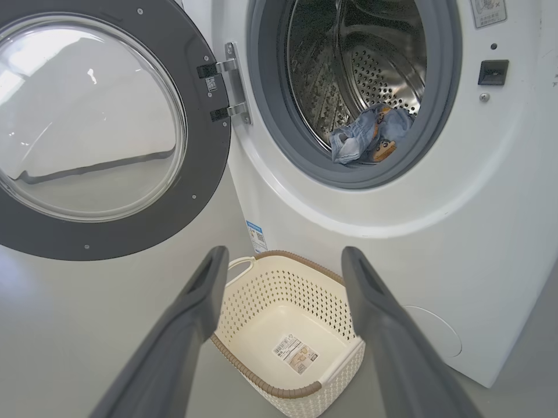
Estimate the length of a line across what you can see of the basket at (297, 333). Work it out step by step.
Physical size ≈ 28.4 cm
Opposite edges: (234, 278), (350, 379)
Size in pixels = √((350 − 234)² + (379 − 278)²) = 154 px
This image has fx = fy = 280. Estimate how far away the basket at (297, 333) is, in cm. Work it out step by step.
Depth = focal length × physical size ÷ size in pixels = 280 × 28.4 ÷ 154 = 51.6 cm
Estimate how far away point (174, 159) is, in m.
0.493
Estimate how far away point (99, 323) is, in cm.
69.1
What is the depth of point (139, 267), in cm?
85.5
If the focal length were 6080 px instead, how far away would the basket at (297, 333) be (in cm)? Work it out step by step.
Depth = focal length × physical size ÷ size in pixels = 6080 × 28.4 ÷ 154 = 1121.2 cm
